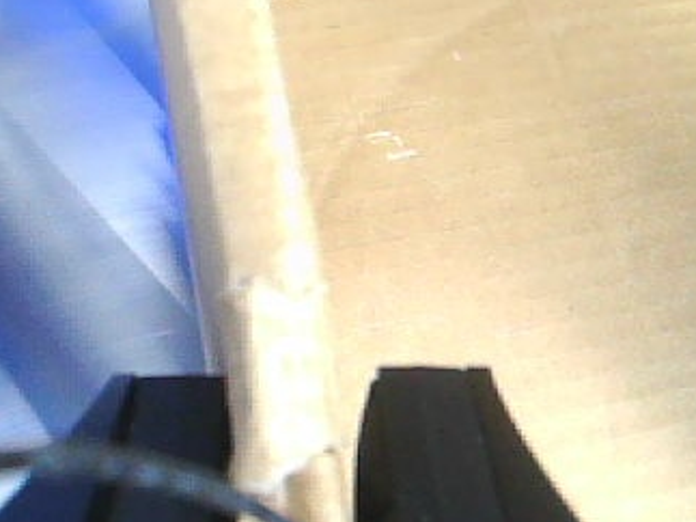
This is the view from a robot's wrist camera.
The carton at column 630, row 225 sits 31.6 cm from the camera.
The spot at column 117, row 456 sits 9.2 cm from the camera.
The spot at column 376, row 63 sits 32.5 cm from the camera.
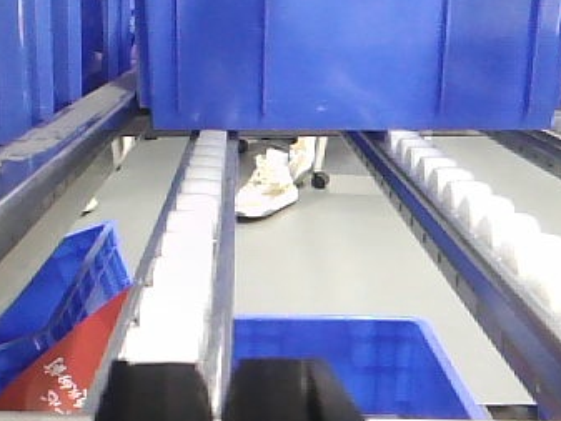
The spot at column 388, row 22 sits 63.2 cm from the camera.
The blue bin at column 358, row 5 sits 62.7 cm from the camera.
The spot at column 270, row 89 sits 64.7 cm from the camera.
